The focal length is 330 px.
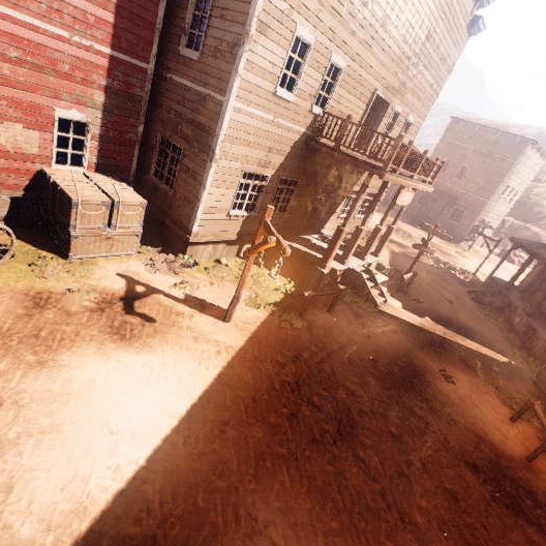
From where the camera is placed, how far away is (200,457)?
5.42 m

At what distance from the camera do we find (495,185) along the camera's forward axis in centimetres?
3427

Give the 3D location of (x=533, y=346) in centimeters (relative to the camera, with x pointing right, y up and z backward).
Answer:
(1190, -343, -1566)

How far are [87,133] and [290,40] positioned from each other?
6.20 metres

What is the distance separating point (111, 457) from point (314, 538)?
11.1ft

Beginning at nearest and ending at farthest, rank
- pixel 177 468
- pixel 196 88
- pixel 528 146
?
pixel 177 468, pixel 196 88, pixel 528 146

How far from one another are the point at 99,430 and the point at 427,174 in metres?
14.4

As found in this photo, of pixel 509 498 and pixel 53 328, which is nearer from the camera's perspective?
pixel 53 328

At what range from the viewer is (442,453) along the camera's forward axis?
7.76 m

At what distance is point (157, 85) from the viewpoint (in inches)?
414

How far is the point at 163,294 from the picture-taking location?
902cm

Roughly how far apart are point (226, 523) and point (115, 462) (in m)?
1.90

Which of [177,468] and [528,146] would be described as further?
[528,146]

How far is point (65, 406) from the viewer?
5258mm

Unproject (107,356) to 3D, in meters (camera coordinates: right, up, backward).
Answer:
(-3.36, -1.69, -6.47)

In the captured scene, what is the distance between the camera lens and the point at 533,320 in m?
17.3

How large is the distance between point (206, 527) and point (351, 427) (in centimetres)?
390

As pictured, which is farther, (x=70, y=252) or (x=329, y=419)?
(x=70, y=252)

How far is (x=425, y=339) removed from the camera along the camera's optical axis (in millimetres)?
12895

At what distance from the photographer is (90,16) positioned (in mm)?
8099

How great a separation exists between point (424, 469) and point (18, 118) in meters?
12.5

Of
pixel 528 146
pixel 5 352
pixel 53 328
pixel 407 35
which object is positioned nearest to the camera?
pixel 5 352

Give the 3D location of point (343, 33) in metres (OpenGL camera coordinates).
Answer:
(2.15, 7.35, -10.60)
